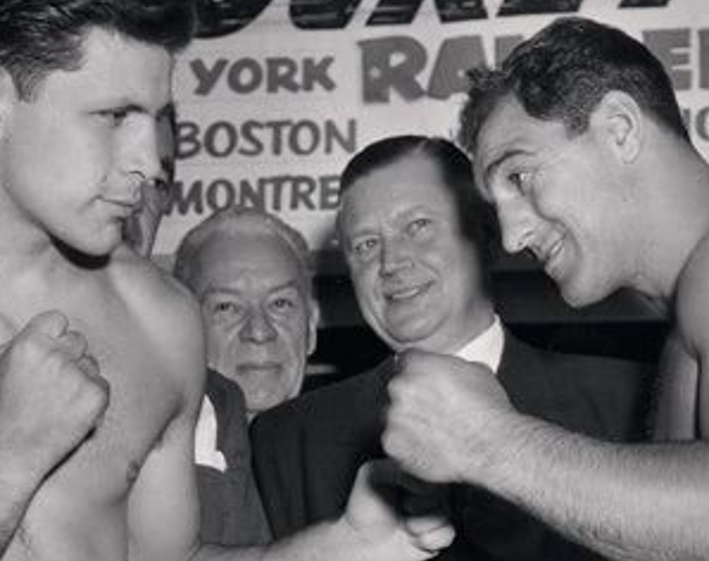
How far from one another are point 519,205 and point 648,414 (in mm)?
267

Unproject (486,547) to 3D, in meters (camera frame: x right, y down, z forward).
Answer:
(0.13, 0.26, 1.76)

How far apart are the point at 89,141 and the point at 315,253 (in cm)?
59

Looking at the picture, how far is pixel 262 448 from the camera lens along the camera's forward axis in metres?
1.88

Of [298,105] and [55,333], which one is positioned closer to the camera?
[55,333]

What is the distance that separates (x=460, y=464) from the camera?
52.0 inches

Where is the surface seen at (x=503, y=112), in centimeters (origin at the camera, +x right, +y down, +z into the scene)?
(13, -15, 161)

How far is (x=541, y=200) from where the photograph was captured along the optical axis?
158 centimetres

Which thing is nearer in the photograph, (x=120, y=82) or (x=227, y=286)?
(x=120, y=82)

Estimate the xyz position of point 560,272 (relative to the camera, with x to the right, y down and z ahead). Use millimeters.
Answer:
(177, -7, 1585)

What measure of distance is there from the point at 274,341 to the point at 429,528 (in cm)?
51

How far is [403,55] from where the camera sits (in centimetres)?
205

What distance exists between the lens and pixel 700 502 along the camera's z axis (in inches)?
48.0

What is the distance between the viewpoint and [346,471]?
1.81 metres

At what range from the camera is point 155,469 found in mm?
1561

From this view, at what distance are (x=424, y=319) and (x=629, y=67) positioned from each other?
407 mm

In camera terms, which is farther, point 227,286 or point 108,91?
point 227,286

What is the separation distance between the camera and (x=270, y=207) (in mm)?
2041

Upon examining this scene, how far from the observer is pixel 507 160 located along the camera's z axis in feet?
5.25

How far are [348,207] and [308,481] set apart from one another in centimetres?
30

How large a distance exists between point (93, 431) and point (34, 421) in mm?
115
